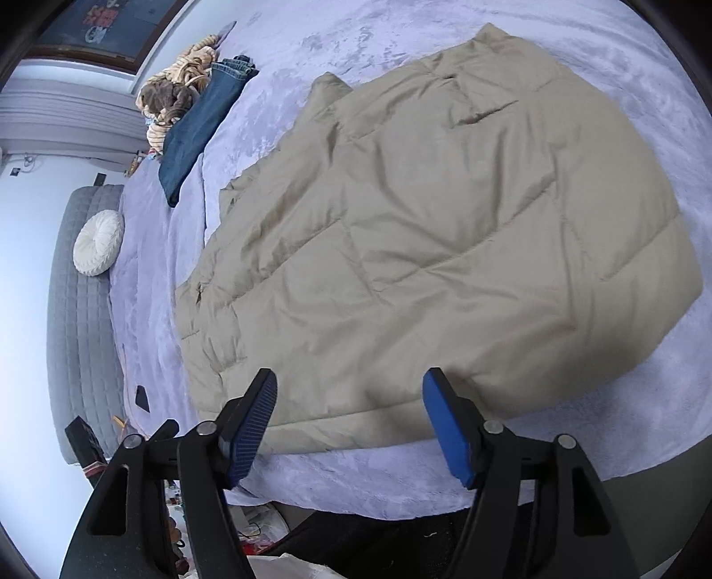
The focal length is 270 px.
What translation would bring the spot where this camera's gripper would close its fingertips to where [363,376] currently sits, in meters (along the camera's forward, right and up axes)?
(0.036, 0.008, -0.009)

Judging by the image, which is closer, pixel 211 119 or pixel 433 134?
pixel 433 134

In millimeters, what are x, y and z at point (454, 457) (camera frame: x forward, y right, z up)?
(73, 34, -50)

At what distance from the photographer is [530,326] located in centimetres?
10.5

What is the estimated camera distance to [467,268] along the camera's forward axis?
5.15 inches

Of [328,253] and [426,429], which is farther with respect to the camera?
[328,253]

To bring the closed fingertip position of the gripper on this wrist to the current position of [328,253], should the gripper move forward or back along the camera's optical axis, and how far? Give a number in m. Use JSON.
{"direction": "forward", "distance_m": 0.053}

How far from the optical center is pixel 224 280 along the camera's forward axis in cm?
25.7

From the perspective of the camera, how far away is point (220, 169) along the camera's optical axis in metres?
0.469

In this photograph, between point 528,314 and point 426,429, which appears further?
point 426,429

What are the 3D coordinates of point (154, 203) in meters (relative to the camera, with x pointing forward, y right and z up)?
(0.689, -0.642, 0.328)

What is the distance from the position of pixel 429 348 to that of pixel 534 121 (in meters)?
0.143

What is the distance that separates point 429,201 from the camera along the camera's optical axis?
0.456 feet

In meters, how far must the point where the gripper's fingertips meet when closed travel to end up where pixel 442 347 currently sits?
0.049

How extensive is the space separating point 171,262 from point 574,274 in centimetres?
68.2

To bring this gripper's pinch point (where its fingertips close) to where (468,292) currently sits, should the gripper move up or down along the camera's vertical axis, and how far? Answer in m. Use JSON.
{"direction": "up", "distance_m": 0.042}

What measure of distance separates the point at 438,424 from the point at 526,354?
0.054 m

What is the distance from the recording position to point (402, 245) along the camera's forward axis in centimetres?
15.1

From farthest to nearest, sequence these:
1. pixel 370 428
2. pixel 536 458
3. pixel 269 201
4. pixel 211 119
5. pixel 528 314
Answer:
pixel 211 119 > pixel 269 201 > pixel 370 428 > pixel 528 314 > pixel 536 458

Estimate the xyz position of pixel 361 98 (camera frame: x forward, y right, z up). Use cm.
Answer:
(17.2, 0.9, 16.1)

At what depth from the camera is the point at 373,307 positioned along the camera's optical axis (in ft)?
0.537

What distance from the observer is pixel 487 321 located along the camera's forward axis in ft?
0.395

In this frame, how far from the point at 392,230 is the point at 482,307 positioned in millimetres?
67

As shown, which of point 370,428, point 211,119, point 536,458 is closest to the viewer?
point 536,458

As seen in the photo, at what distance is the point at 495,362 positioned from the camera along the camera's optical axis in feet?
0.374

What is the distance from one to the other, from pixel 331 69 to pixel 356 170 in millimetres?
288

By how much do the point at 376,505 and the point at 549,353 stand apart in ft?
0.713
